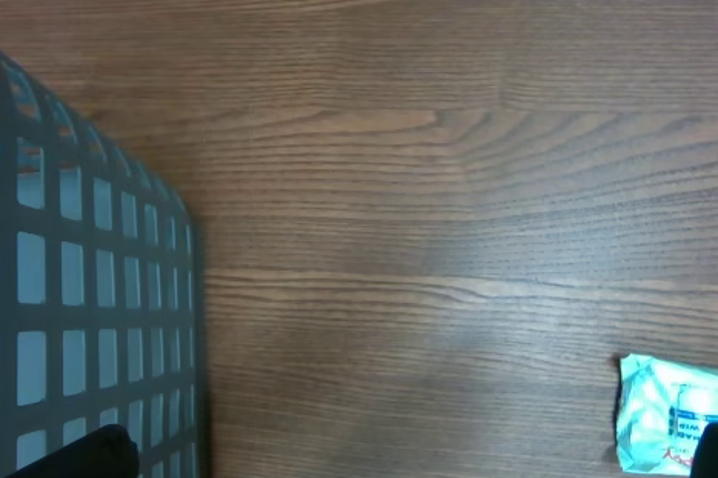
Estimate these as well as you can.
**Question:** What's the distance to the wipes pack at pixel (678,397) from the camera position?
**Answer:** About 31.1 cm from the camera.

**Question:** I need to center on the wipes pack at pixel (678,397). Shift left or right?
**Answer:** Right!

